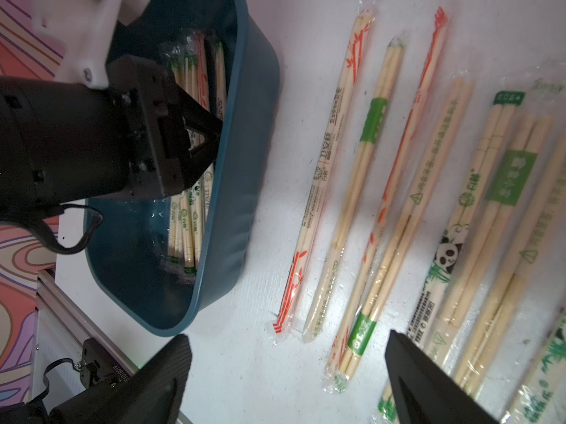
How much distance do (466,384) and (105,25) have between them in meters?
0.28

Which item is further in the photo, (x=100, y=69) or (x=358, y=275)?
(x=358, y=275)

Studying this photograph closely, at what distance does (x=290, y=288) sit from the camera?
19.1cm

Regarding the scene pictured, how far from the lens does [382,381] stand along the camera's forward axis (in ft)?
0.54

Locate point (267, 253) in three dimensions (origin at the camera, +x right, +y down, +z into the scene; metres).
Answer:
(-0.013, 0.034, 0.208)

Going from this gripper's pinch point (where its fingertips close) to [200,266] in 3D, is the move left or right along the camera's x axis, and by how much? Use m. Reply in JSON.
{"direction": "left", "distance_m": 0.059}

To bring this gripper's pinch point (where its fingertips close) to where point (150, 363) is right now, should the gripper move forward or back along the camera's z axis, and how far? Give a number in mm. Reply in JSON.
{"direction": "back", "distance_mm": 21}

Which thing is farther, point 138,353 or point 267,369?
point 138,353

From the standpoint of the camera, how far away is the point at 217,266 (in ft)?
0.56

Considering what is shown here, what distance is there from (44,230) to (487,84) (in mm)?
248

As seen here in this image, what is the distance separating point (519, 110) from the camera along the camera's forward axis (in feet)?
0.41

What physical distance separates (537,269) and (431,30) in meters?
0.14

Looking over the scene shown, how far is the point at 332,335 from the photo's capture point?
18.1 cm

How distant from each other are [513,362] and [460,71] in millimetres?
159

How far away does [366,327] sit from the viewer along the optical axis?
0.534ft

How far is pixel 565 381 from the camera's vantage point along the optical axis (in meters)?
0.12

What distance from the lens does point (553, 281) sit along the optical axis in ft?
0.39

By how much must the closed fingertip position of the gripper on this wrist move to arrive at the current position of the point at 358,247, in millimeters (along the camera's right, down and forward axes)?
(50, -26, 75)

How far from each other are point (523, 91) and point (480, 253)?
86 millimetres

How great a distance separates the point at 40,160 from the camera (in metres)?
0.11

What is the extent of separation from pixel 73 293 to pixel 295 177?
430 millimetres

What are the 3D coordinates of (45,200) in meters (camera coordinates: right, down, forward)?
(-0.111, -0.005, 0.117)

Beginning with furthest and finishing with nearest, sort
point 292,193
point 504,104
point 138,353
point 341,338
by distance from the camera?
1. point 138,353
2. point 292,193
3. point 341,338
4. point 504,104

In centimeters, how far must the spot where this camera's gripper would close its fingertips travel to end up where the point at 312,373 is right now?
11.8

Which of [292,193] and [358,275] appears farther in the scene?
[292,193]

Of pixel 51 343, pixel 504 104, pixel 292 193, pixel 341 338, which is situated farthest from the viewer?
pixel 51 343

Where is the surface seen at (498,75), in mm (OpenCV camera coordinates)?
(123, -72, 130)
